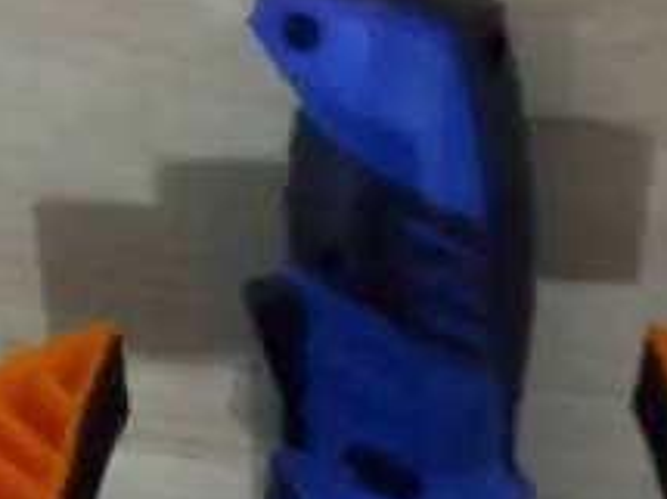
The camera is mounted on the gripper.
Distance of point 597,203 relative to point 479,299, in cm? 4.3cm
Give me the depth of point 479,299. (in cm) 21.6cm
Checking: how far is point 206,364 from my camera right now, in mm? 259mm
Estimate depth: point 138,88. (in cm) 23.4cm
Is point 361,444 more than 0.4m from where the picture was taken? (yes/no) no
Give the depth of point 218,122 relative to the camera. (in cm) 23.6cm
